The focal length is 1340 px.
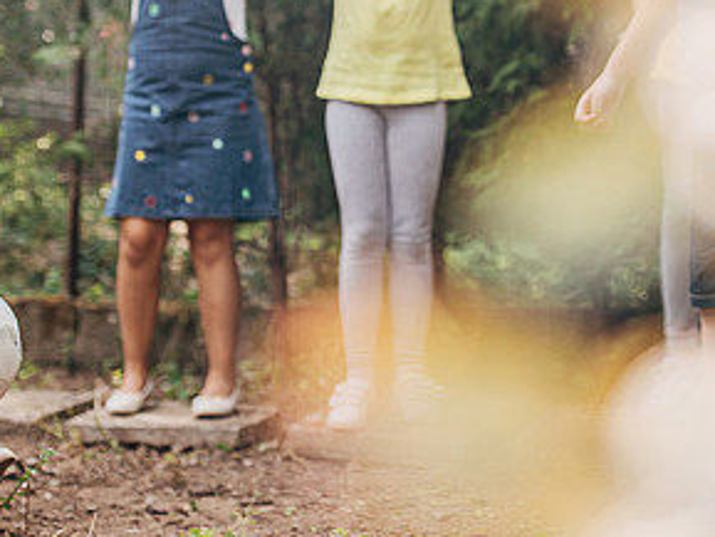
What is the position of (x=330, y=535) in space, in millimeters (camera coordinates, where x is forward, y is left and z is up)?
(3265, 63, -636)

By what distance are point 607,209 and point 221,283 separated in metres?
1.36

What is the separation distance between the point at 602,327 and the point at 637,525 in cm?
160

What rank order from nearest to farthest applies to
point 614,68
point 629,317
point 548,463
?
point 614,68, point 548,463, point 629,317

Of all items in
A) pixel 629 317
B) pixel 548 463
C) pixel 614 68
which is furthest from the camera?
pixel 629 317

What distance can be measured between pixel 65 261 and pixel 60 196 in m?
0.28

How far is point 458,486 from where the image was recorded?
3.72 m

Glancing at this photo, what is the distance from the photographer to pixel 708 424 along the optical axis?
3.45 m

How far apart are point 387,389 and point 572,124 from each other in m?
1.11

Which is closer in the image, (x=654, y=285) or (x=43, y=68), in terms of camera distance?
(x=654, y=285)

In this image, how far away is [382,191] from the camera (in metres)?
4.20

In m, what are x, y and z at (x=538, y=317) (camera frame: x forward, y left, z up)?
(4.86, -0.66, -0.18)

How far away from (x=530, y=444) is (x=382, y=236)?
790 mm

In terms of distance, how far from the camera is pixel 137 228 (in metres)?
4.27

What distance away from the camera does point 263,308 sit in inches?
204

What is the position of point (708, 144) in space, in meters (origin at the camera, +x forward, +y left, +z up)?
(3.06, -0.81, 0.29)

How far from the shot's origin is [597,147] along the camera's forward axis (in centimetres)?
457

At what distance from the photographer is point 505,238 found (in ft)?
15.6

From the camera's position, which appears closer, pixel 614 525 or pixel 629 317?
pixel 614 525

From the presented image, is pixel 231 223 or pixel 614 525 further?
pixel 231 223

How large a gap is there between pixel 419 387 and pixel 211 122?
1057mm

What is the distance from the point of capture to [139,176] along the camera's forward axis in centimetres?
424

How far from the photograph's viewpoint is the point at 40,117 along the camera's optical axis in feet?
20.6
